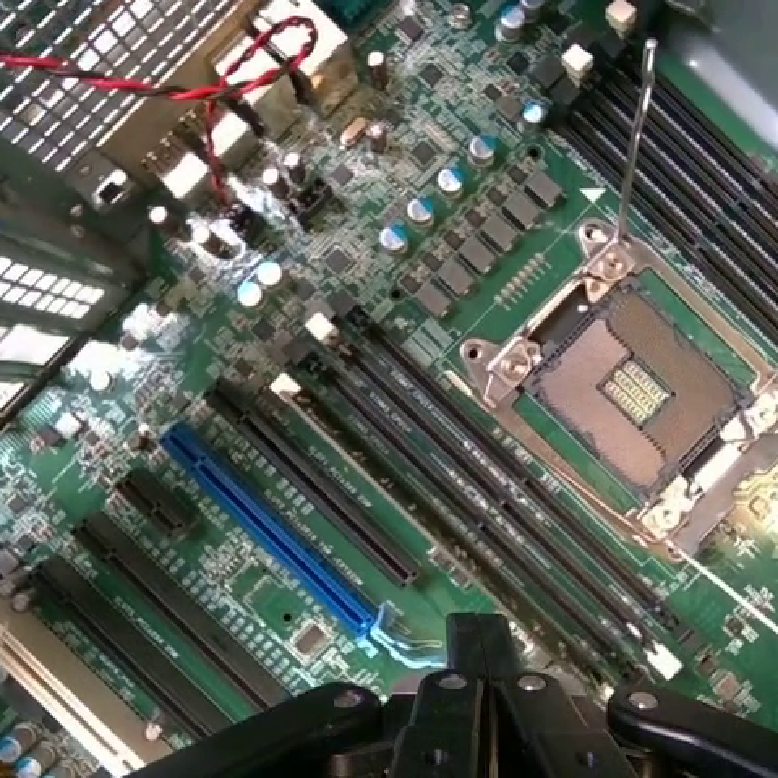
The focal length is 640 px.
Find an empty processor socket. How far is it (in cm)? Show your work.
Position in the image: (641, 389)
Edge pixels: (578, 437), (678, 333)
Size in the image = sqrt((678 - 578)**2 + (437 - 333)**2) = 144 px
True size ~ 4.9 cm
Depth = focal length * true size / size in the image = 640 * 4.9 / 144 = 21.8 cm
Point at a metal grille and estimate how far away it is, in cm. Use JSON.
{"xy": [10, 98], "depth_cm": 14.5}
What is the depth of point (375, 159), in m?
0.21
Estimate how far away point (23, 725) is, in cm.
21.1
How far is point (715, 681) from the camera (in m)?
0.21
